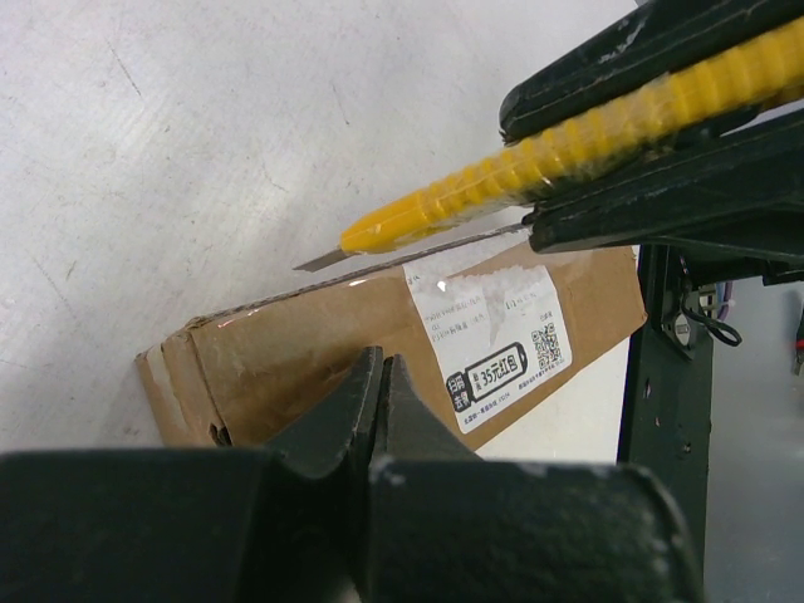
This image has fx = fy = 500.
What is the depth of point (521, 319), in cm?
20.0
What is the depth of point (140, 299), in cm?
18.1
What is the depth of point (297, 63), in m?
0.241
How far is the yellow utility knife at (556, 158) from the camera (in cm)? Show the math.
Real size ≈ 1.0 cm
Endpoints: (544, 131), (566, 180)
Size in the image = √((566 − 544)² + (180 − 131)²) = 54 px
Depth = focal length × real size / size in the image = 500 × 1.0 / 54 = 9.3 cm
